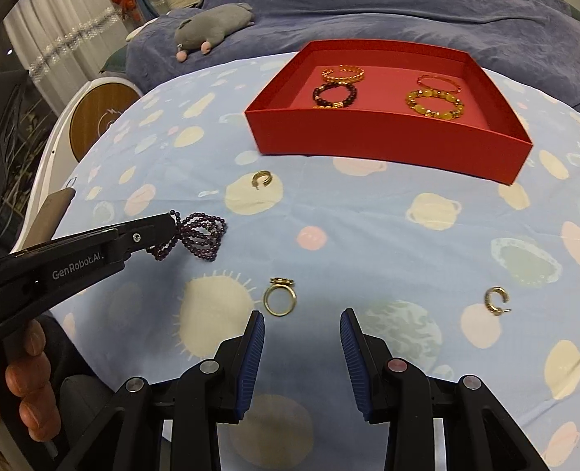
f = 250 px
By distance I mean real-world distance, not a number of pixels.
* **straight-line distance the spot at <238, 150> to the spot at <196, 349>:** 7.7 in
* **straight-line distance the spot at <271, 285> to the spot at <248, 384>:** 3.4 in
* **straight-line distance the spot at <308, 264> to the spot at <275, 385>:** 3.1 in
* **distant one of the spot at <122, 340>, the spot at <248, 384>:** the spot at <122, 340>
